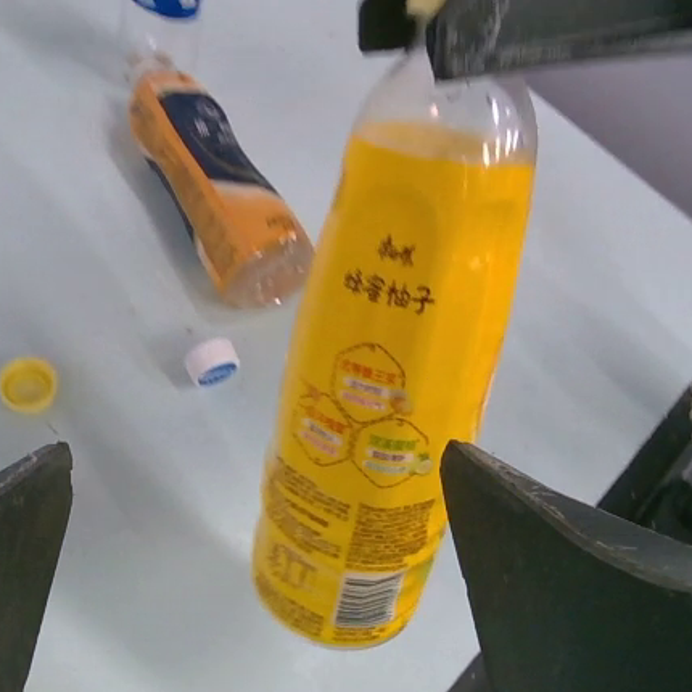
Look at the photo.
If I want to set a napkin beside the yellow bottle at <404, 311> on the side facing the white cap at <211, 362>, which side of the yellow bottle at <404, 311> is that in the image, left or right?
left
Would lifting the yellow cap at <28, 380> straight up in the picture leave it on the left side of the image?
yes
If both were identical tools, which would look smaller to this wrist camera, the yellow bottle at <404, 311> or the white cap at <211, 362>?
the white cap
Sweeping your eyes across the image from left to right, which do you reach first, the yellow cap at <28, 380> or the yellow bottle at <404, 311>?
the yellow cap
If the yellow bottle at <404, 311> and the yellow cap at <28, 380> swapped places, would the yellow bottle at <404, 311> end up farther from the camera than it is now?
yes
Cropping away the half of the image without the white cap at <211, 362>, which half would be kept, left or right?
left
